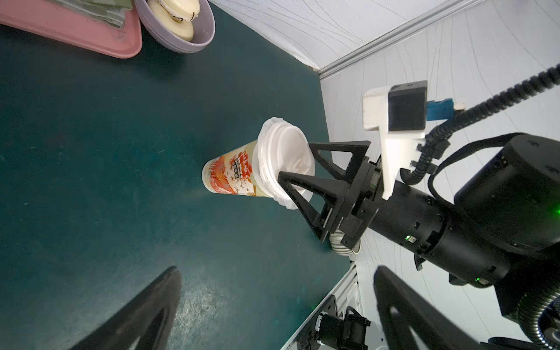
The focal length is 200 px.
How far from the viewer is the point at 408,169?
0.531 feet

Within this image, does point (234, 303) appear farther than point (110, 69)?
Yes

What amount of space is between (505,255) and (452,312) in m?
0.620

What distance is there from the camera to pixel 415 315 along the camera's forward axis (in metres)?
0.068

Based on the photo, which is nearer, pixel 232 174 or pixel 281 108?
pixel 232 174

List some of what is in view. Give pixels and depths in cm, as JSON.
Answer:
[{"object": "milk tea cup", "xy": [234, 172], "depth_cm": 27.2}]

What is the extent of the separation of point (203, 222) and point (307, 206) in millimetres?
209

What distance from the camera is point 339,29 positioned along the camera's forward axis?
0.588 meters

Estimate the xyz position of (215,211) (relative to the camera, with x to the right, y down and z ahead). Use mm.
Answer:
(-112, 69, 353)

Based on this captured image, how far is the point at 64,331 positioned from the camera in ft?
0.673

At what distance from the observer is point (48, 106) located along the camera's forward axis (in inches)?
8.61

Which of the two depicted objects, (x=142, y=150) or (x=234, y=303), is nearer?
(x=142, y=150)

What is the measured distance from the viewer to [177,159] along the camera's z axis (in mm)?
316

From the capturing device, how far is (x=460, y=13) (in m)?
0.561

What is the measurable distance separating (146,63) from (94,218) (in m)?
0.220

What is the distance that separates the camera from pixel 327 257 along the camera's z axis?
615 millimetres

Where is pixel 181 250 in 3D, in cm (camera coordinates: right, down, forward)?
(-14.8, 11.5, 30.2)

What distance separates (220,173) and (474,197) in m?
0.281
